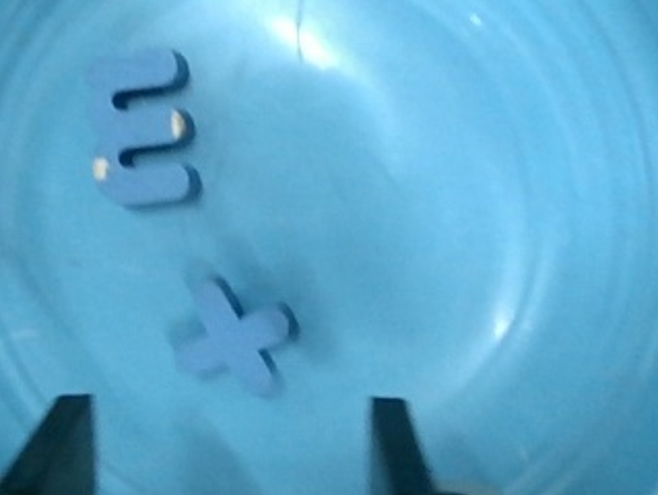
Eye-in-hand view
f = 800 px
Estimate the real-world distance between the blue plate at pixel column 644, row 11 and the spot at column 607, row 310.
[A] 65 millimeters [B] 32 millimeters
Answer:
A
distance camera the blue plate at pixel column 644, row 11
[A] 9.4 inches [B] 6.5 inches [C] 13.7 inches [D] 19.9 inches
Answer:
B
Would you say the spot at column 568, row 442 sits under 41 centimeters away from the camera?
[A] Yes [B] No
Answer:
A
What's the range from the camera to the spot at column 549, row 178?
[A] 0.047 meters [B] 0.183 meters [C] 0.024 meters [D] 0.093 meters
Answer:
B
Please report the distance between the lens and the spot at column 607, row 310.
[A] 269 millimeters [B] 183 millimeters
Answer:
B
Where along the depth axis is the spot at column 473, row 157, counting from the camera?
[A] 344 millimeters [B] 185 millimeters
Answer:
B
